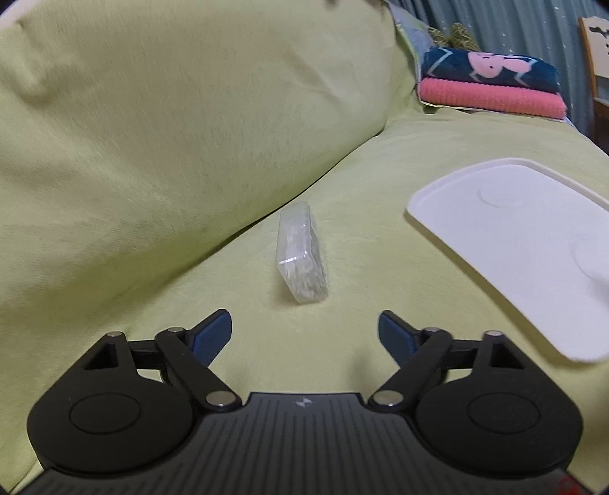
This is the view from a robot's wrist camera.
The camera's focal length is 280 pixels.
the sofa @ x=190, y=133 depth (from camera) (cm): 30.3
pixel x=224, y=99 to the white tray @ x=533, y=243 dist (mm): 385
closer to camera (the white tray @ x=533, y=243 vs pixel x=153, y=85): white tray @ x=533, y=243
